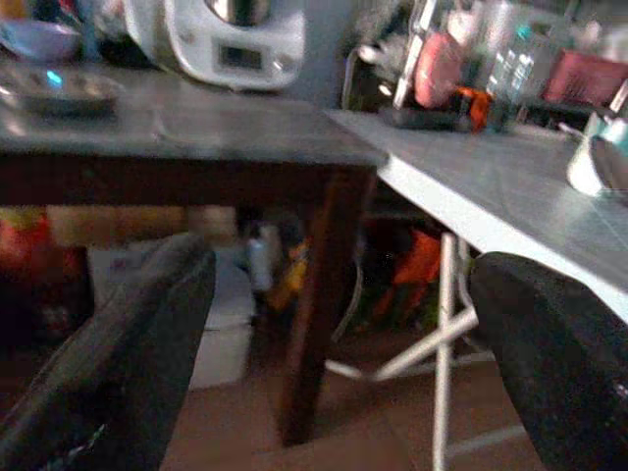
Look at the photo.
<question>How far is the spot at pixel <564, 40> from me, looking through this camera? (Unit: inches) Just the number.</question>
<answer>38.0</answer>
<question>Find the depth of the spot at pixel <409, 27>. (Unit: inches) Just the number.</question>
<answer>35.0</answer>
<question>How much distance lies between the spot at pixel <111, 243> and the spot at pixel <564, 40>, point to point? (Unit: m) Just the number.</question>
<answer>1.224</answer>
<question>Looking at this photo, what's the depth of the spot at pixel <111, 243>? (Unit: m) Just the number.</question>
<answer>0.973</answer>
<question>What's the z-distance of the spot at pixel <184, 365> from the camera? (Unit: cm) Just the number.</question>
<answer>8.0</answer>
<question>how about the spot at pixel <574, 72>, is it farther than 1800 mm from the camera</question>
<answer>Nope.</answer>
